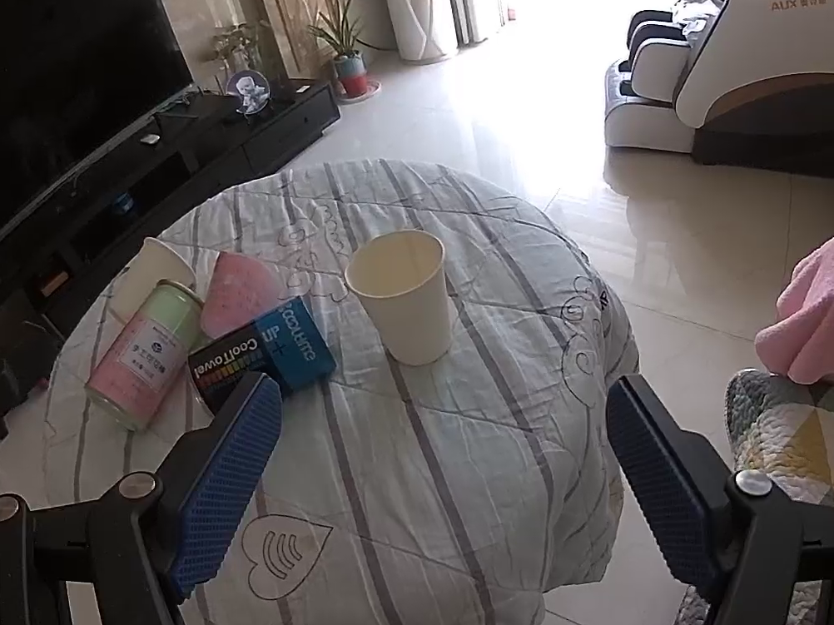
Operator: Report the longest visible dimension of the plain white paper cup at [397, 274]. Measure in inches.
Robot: It's 4.0 inches long.
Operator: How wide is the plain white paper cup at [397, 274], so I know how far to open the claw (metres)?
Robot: It's about 0.061 metres across.
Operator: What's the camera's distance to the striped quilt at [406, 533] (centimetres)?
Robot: Looks like 29.5 centimetres.
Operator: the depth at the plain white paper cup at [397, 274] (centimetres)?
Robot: Estimated at 39.5 centimetres.
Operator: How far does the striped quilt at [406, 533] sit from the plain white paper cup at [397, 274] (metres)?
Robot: 0.192 metres
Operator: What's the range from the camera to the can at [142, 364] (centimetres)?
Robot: The can at [142, 364] sits about 37.6 centimetres away.
